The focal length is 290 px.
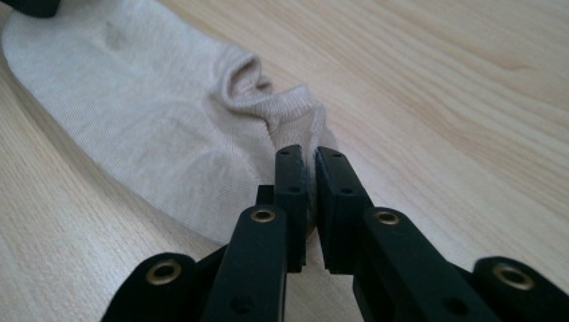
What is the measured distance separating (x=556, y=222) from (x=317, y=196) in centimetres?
11.1

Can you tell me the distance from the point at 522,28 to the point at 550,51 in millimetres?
23

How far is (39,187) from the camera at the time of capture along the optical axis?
0.411 ft

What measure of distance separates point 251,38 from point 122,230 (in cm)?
12.5

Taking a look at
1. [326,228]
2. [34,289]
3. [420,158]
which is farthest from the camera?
[420,158]

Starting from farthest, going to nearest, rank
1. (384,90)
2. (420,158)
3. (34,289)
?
(384,90)
(420,158)
(34,289)

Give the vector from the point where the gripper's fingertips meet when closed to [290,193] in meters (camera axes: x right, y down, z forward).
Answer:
(-0.007, 0.002, -0.038)

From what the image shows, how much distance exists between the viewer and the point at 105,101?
0.425 feet

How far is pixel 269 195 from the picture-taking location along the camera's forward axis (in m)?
0.085

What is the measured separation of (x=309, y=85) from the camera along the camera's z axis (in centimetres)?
15.6

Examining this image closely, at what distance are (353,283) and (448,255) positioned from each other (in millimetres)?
61

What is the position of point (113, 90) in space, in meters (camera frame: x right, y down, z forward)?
(-0.079, -0.033, 0.134)

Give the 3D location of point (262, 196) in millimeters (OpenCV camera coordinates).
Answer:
(-6, 10, 84)

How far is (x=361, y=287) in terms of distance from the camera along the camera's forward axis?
0.071 m

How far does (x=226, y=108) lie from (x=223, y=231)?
54mm

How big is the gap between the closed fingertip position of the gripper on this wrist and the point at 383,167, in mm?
42

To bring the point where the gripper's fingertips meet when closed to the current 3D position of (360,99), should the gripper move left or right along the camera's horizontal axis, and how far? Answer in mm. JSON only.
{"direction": "right", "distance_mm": 31}

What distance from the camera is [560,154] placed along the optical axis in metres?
0.140

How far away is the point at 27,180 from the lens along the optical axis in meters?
0.127

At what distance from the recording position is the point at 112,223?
0.118 metres

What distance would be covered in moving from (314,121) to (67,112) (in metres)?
0.108

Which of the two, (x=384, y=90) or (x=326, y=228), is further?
(x=384, y=90)

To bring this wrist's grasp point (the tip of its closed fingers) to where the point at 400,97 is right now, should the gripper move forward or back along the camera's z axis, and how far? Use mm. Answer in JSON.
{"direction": "forward", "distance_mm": 42}

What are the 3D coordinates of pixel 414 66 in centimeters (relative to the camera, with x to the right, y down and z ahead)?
(7.5, -5.4, 16.7)

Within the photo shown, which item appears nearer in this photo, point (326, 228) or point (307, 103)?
point (326, 228)

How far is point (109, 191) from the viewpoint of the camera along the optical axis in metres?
0.116
